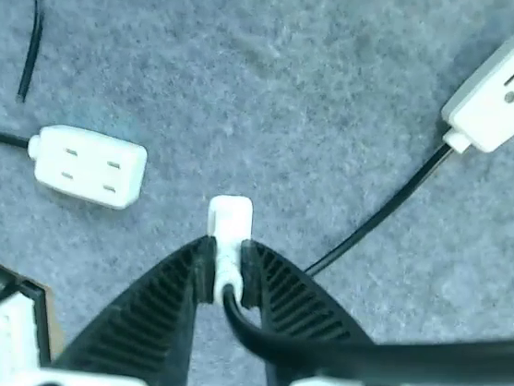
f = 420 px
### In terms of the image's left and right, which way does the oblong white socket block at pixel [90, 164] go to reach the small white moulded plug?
right

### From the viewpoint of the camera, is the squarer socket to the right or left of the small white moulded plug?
right

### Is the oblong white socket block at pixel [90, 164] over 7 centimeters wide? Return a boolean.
false

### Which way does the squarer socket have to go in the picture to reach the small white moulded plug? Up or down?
down

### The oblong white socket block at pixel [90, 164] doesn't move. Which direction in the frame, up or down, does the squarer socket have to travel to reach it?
down

